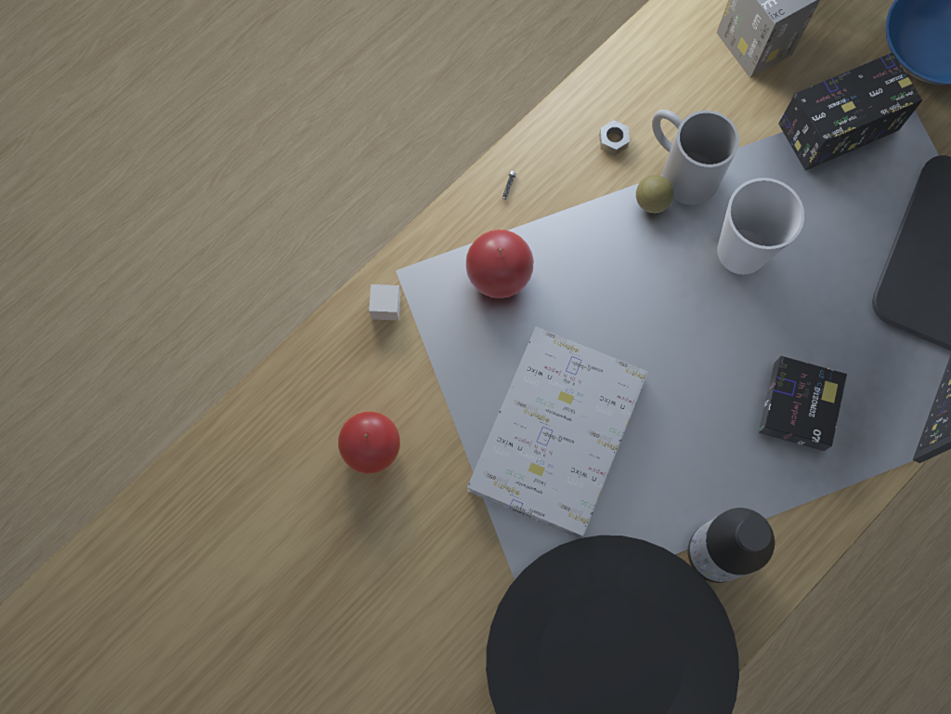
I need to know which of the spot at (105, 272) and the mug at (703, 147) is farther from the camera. the spot at (105, 272)
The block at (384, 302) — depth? 1.24 meters
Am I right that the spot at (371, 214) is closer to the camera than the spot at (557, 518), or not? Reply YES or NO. NO
